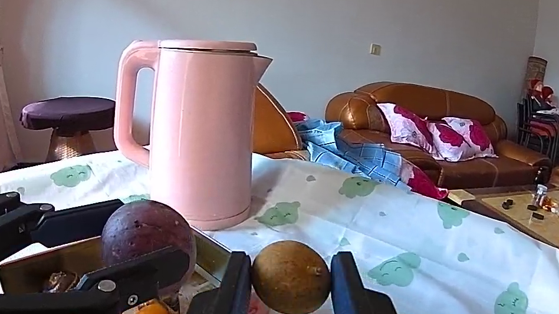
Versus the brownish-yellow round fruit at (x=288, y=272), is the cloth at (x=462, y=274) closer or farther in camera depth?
Farther.

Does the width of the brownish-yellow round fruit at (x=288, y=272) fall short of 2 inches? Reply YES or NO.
YES.

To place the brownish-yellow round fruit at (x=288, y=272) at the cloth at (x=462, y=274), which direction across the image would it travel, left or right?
Right.

